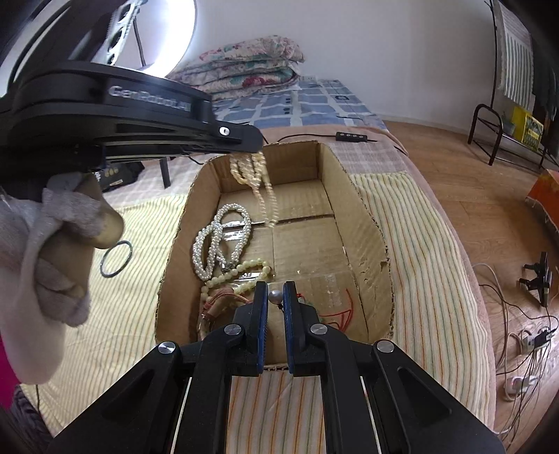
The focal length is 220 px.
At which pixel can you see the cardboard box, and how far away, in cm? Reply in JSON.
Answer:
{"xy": [367, 224], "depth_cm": 17.4}

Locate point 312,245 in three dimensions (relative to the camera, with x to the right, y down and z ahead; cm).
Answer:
(4.0, 1.4, 23.2)

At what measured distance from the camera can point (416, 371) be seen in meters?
0.048

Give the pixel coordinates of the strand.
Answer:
(260,182)

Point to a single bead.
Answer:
[274, 297]

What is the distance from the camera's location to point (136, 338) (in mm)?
181

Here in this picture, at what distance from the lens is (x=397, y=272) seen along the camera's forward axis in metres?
0.193

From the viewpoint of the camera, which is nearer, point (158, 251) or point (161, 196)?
point (158, 251)

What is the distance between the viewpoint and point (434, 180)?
2.635ft

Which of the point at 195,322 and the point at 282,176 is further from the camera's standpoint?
the point at 282,176

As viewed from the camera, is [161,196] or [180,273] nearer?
[180,273]

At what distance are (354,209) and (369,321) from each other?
10.6 centimetres

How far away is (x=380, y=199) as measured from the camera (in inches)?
10.38

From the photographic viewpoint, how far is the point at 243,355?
0.068 metres

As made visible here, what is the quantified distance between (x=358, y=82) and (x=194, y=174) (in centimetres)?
142.7

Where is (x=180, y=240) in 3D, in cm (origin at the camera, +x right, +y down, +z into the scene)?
(-9.2, 0.7, 19.5)

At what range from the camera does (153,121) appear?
6.2 cm

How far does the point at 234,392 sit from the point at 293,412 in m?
0.052

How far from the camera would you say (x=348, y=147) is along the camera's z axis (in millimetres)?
382

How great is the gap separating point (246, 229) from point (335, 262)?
0.108 meters
